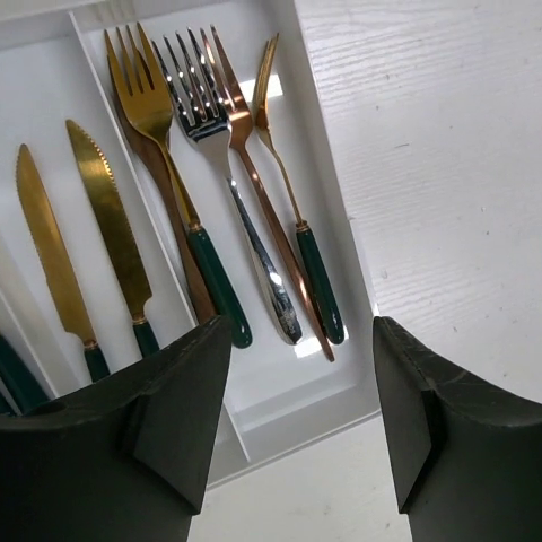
Operator: How far to the left or right of where the gripper is pointing is the white tray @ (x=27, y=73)? Tell me briefly.
Robot: Looks like 13.8 centimetres to the left.
Operator: how far is the utensil @ (x=58, y=268) in front of gripper along the direction its pointing
Tell me briefly.
Robot: Around 7.7 centimetres to go.
Operator: Relative to where the hand is now, is the utensil @ (x=58, y=268) left or right? Tell me briefly.
Robot: Left, judging by the image.
Operator: Which way should the end effector shift to line up with the gold fork @ (x=140, y=93), left or right? Tell me briefly.
Robot: It's left for the gold fork @ (x=140, y=93).
Operator: Robot, how far forward along the approach axis is the gold fork @ (x=140, y=93) from your fingertips? Tell me briefly.
Robot: Approx. 13.7 centimetres.
Operator: gripper pushed 33 centimetres where it points... still short of the white tray? Return a boolean.
Robot: False
